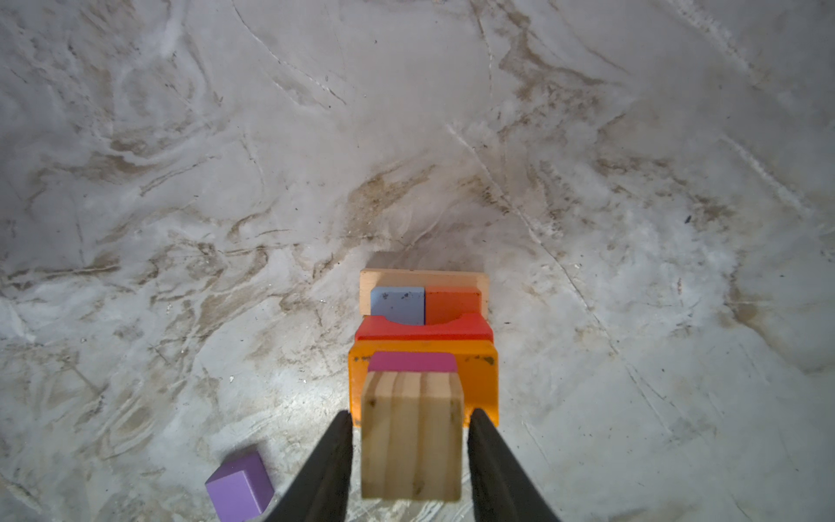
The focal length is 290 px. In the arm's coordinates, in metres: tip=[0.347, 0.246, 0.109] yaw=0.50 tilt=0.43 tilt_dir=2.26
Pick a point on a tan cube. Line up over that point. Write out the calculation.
Tan cube: pixel (412, 434)
Where the gripper would land: (408, 426)
Error right in the picture ≈ 0.002 m
Error up in the picture ≈ 0.006 m (as if seen from straight overhead; perspective puts the point's pixel below the landing spot)
Picture right, in the arm's axes = (cos(yaw), sin(yaw)) = (cos(0.50), sin(0.50)) = (0.878, 0.479)
Picture up, in the arm's axes = (-sin(yaw), cos(yaw)) = (-0.479, 0.878)
Move = error right × picture right + error up × picture up = 0.002 × (0.878, 0.479) + 0.006 × (-0.479, 0.878) = (-0.001, 0.006) m
Target = tip + move = (0.347, 0.246) + (-0.001, 0.006) = (0.346, 0.252) m
Distance to move = √((-0.001)² + 0.006²) = 0.006 m
Lined up to begin with (within 0.02 m)? 0.006 < 0.02, so yes
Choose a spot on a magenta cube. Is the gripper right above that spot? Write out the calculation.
Magenta cube: pixel (412, 361)
Where the gripper would land: (408, 426)
Error right in the picture ≈ 0.001 m
Error up in the picture ≈ 0.016 m
Picture right, in the arm's axes = (cos(yaw), sin(yaw)) = (cos(0.50), sin(0.50)) = (0.878, 0.479)
Picture up, in the arm's axes = (-sin(yaw), cos(yaw)) = (-0.479, 0.878)
Move = error right × picture right + error up × picture up = 0.001 × (0.878, 0.479) + 0.016 × (-0.479, 0.878) = (-0.007, 0.015) m
Target = tip + move = (0.347, 0.246) + (-0.007, 0.015) = (0.340, 0.261) m
Distance to move = √((-0.007)² + 0.015²) = 0.017 m
Lined up (within 0.02 m)? 0.017 < 0.02, so yes
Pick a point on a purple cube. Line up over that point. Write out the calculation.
Purple cube: pixel (239, 493)
Where the gripper would land: (408, 426)
Error right in the picture ≈ -0.112 m
Error up in the picture ≈ -0.089 m
Picture right, in the arm's axes = (cos(yaw), sin(yaw)) = (cos(0.50), sin(0.50)) = (0.878, 0.479)
Picture up, in the arm's axes = (-sin(yaw), cos(yaw)) = (-0.479, 0.878)
Move = error right × picture right + error up × picture up = -0.112 × (0.878, 0.479) + (-0.089) × (-0.479, 0.878) = (-0.056, -0.132) m
Target = tip + move = (0.347, 0.246) + (-0.056, -0.132) = (0.291, 0.114) m
Distance to move = √((-0.056)² + (-0.132)²) = 0.143 m
Lined up to begin with (within 0.02 m)? 0.143 ≥ 0.02, so no
